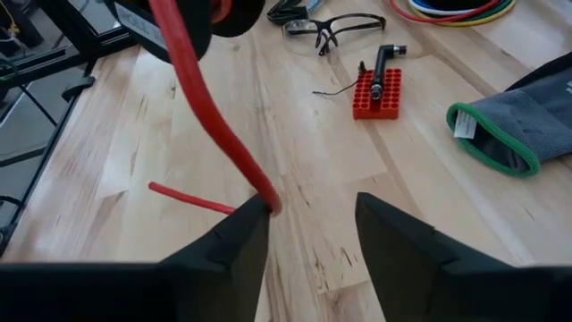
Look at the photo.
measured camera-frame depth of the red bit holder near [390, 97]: 289 millimetres
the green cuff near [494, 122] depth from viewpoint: 222 millimetres
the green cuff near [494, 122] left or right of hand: right
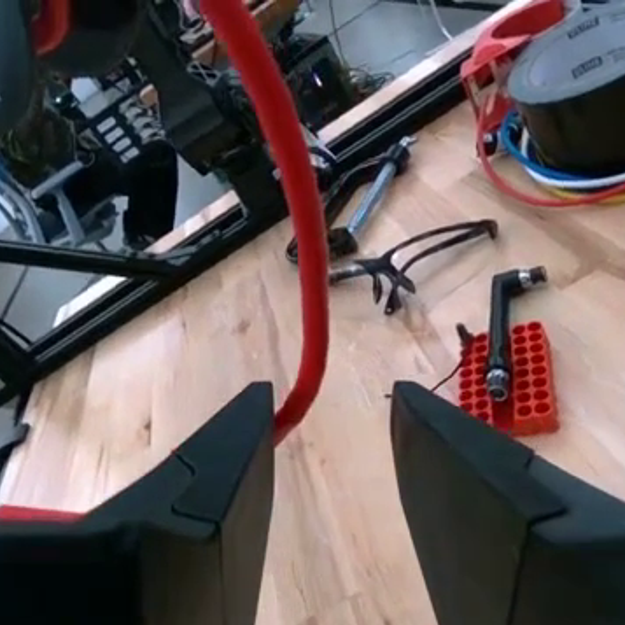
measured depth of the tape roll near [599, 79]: 340 millimetres
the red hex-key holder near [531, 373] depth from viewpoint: 287 millimetres
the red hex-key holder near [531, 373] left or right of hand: right
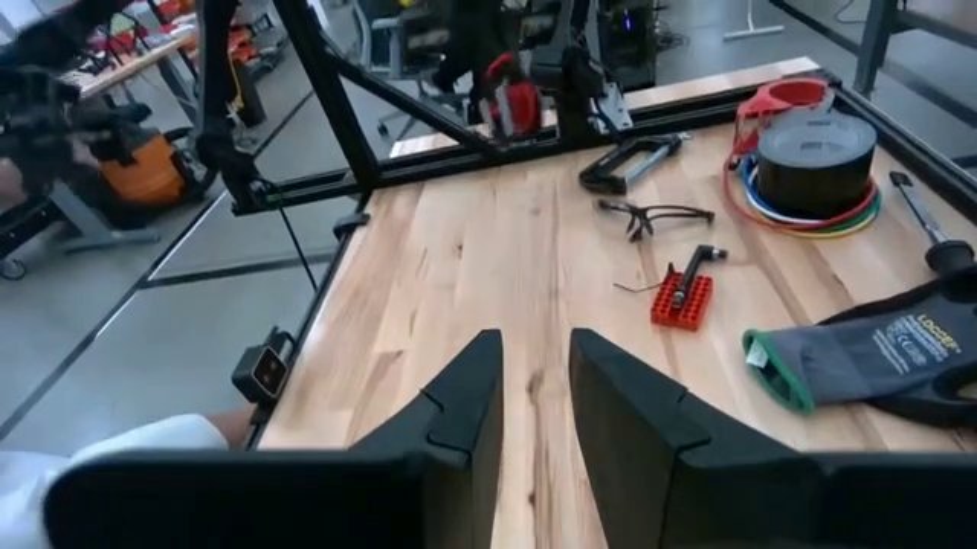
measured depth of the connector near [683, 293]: 478 millimetres
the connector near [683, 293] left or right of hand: right
